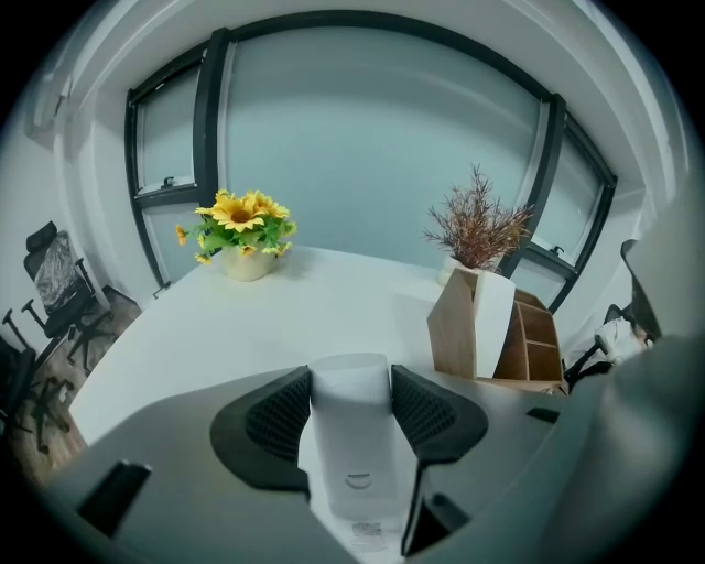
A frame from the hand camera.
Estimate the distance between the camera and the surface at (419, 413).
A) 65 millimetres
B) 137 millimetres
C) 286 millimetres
A) 65 millimetres
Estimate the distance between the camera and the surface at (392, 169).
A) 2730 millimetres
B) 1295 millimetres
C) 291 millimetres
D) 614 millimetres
D) 614 millimetres
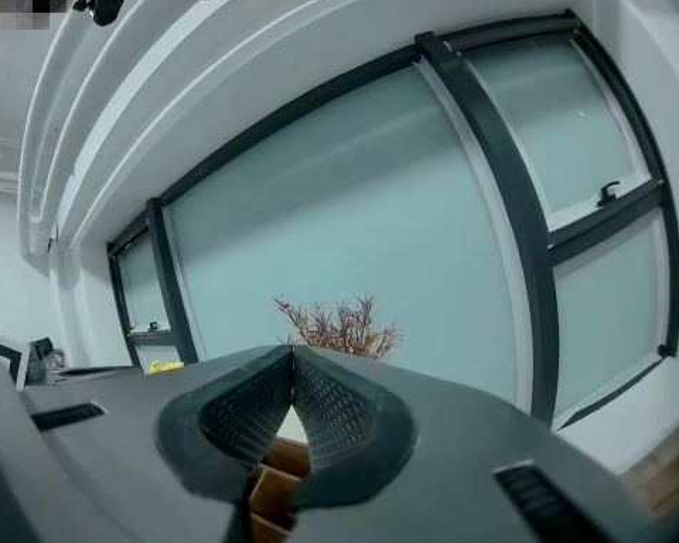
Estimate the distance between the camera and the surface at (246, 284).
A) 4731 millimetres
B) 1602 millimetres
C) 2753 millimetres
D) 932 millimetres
D) 932 millimetres
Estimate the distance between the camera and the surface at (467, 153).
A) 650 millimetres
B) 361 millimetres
A) 650 millimetres
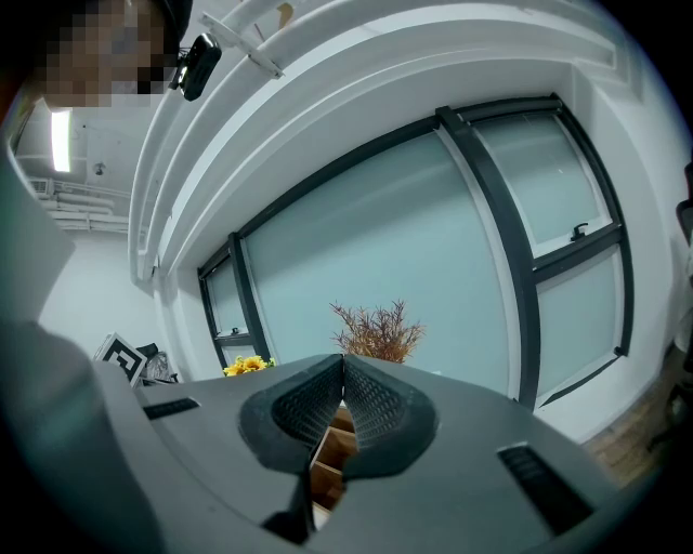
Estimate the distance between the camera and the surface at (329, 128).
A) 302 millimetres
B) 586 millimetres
B) 586 millimetres
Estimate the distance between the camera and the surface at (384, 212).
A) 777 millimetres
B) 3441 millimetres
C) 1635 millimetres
A) 777 millimetres
